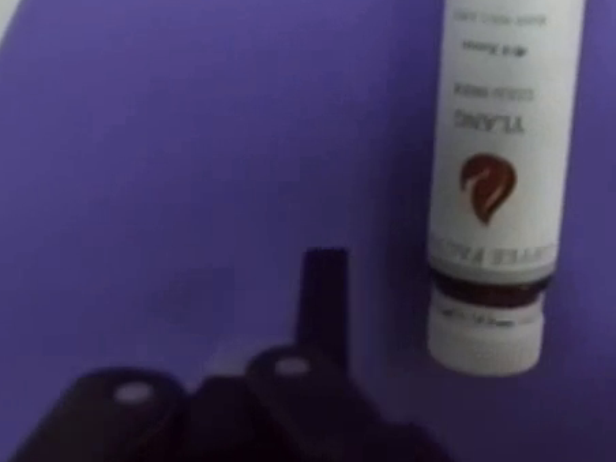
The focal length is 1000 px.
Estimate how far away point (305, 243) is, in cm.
19.9
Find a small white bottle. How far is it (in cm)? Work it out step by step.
Pixel: (511, 126)
Edge pixels: (434, 152), (568, 162)
Size in the image = √((568 − 434)² + (162 − 152)²) = 134 px
True size ≈ 2.4 cm
Depth = focal length × true size / size in the image = 1000 × 2.4 / 134 = 17.9 cm
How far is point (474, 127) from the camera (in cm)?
17.6
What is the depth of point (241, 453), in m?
0.115
